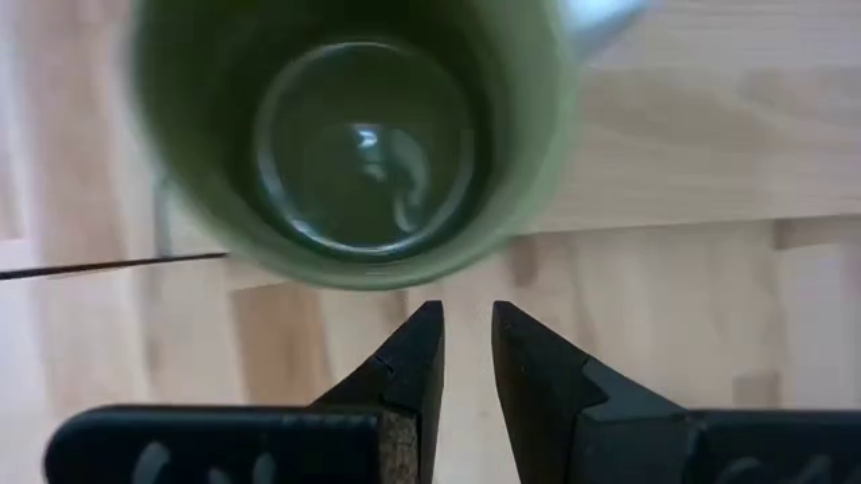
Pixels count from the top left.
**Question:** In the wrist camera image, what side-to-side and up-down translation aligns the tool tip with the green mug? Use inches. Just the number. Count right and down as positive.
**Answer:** -1, -2

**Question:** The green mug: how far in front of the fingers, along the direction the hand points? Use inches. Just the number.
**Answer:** 2

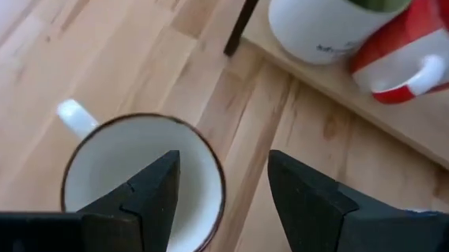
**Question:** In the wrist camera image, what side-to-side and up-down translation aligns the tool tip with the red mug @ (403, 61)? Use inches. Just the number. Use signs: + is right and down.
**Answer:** 6, -1

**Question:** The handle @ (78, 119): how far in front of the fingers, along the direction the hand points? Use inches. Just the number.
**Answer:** 2

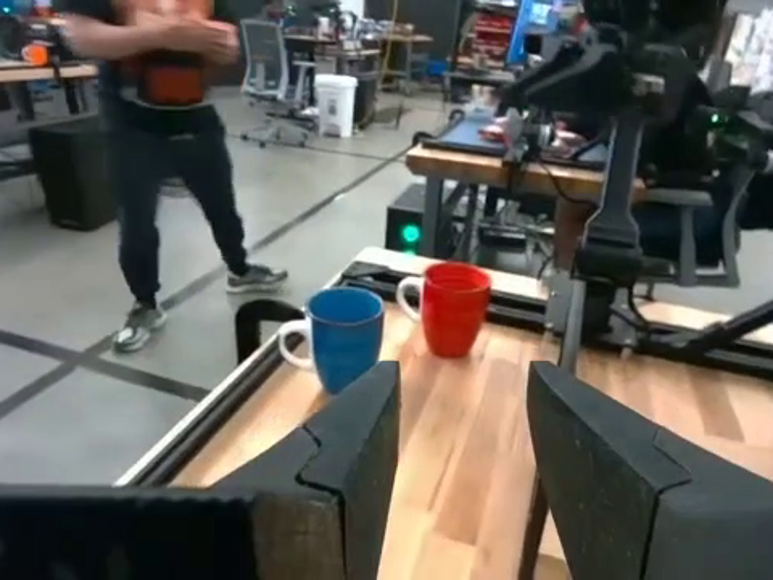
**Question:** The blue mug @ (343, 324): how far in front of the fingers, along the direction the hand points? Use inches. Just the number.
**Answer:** 16

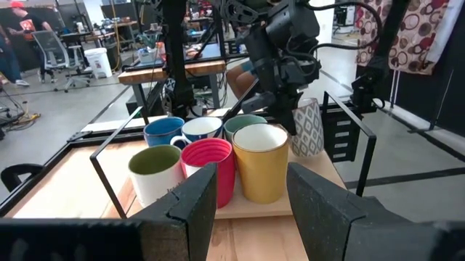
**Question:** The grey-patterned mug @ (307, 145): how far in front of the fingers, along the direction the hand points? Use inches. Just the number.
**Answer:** 13

